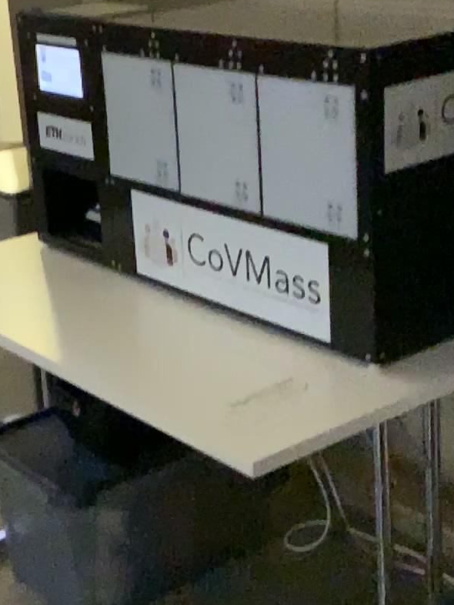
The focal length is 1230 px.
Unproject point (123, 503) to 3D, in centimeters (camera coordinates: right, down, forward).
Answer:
(-21, 41, 255)

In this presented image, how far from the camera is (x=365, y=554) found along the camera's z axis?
278 centimetres

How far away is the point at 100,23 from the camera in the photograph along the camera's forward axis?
2.33m

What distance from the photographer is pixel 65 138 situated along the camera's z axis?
254 centimetres

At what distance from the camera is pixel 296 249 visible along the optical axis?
6.74 feet

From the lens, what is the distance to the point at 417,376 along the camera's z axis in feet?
6.47

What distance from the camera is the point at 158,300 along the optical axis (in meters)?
2.32

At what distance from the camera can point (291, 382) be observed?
1940mm

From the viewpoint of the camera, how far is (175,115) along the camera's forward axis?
2.23m

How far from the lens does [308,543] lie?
9.38 feet

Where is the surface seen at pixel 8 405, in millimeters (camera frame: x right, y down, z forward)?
(-529, 247, 2964)

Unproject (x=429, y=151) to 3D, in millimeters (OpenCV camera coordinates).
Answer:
(319, -240, 1947)
